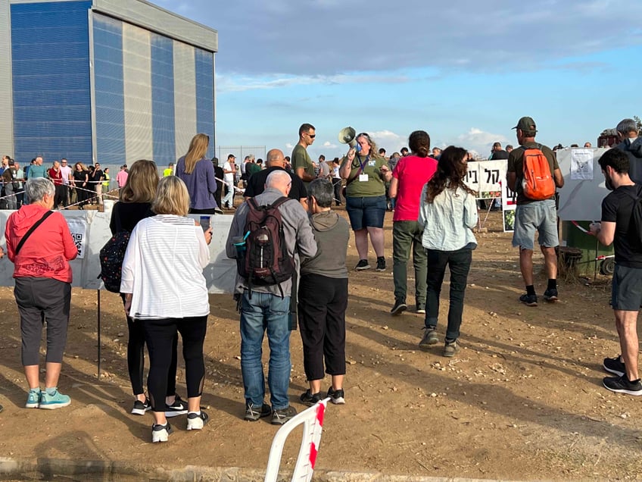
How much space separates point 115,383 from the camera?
6656mm

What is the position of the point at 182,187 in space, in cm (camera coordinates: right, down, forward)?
(-96, -37, 494)

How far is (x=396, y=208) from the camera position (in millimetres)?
7934

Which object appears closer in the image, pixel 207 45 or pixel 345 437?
pixel 345 437

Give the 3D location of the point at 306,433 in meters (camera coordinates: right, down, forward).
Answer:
(-0.06, 0.78, 2.91)

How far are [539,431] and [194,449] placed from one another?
2.42 metres

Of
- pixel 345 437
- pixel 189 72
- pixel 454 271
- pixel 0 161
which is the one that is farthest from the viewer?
pixel 189 72

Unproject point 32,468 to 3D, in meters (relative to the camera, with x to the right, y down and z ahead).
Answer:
(-1.91, 1.51, 4.73)

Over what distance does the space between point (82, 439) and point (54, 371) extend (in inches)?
34.2

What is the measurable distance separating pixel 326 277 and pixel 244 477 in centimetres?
162

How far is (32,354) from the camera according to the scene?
19.0 feet

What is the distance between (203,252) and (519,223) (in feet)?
14.6

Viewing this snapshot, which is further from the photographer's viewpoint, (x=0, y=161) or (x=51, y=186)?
(x=0, y=161)

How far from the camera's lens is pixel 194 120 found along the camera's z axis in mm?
56000

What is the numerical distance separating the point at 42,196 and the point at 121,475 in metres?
2.32

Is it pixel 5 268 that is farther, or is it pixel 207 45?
pixel 207 45

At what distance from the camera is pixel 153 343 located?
4.94m

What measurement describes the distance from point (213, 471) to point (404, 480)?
3.92 feet

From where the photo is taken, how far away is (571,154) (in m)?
9.45

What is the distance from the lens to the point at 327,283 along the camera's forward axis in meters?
5.41

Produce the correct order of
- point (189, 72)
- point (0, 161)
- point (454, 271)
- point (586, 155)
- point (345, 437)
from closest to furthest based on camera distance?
1. point (345, 437)
2. point (454, 271)
3. point (586, 155)
4. point (0, 161)
5. point (189, 72)

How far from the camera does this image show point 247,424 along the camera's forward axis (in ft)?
17.5

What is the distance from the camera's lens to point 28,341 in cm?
577
